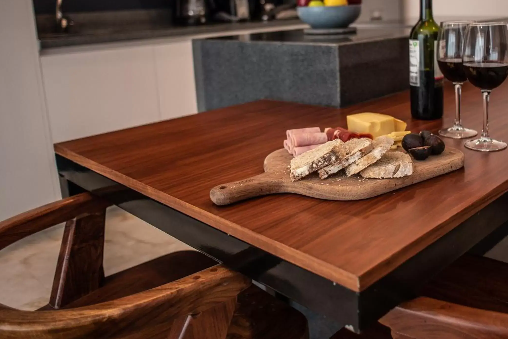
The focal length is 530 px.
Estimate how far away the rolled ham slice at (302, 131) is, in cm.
99.6
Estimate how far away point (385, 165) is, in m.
0.808
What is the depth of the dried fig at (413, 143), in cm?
90.1
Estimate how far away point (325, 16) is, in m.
1.824
